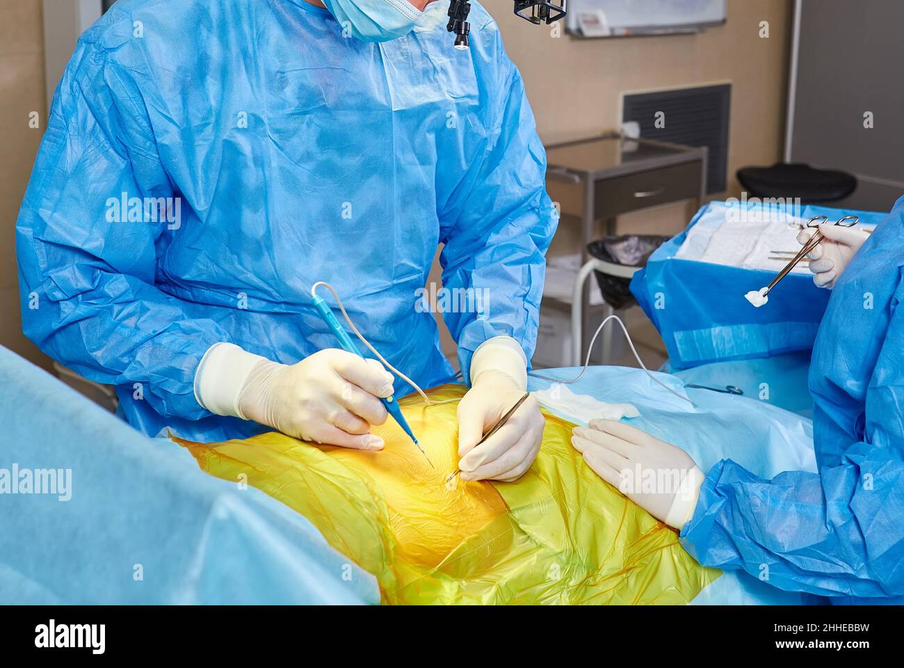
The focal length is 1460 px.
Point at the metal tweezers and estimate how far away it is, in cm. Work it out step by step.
Pixel: (494, 428)
Endpoints: (446, 481), (529, 392)
Span in the image = sqrt((529 - 446)^2 + (481 - 392)^2) = 122 px
Actual span ≈ 12.4 cm
Depth = focal length * actual span / span in the image = 1460 * 12.4 / 122 = 148.4 cm
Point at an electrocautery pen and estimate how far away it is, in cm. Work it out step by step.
Pixel: (354, 351)
Endpoints: (315, 294), (432, 464)
Span in the image = sqrt((432 - 315)^2 + (464 - 294)^2) = 206 px
Actual span ≈ 20.9 cm
Depth = focal length * actual span / span in the image = 1460 * 20.9 / 206 = 148.1 cm
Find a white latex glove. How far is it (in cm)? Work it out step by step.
Pixel: (297, 394)
Endpoints: (196, 378), (384, 408)
Span in the image = sqrt((384 - 196)^2 + (408 - 378)^2) = 190 px
Actual span ≈ 19.2 cm
Depth = focal length * actual span / span in the image = 1460 * 19.2 / 190 = 147.5 cm
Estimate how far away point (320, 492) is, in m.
1.374
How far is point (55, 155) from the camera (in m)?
1.473
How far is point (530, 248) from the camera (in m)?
1.753
